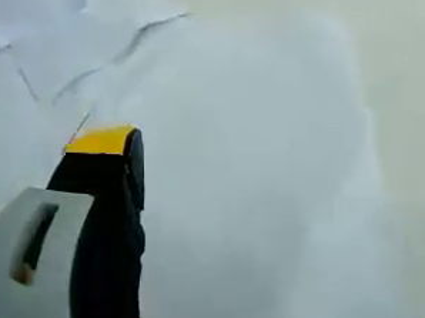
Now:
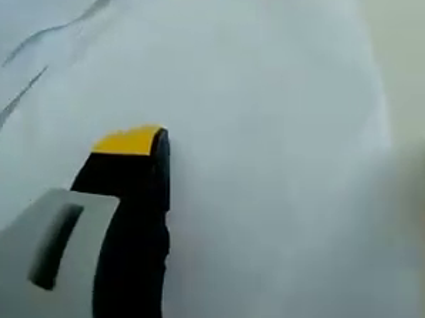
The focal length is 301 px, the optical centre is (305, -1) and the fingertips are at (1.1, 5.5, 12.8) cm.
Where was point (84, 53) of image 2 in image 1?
[124, 96]
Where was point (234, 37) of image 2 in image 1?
[257, 74]
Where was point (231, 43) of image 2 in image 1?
[255, 79]
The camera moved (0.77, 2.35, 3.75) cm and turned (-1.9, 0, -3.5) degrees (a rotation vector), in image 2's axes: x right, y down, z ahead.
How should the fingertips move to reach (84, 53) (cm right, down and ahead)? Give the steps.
Match in image 1: (124, 96)
Lens distortion: too large to triangulate
Estimated depth ≈ 16.3 cm
Right of the camera ≈ -15.1 cm
Down from the camera ≈ 3.7 cm
From the fingertips = (right, down, depth) - fingertips = (-15.1, 3.7, 16.3) - (1.1, 5.5, 12.8) = (-16.2, -1.8, 3.5) cm
Would the fingertips close on that exact spot? no
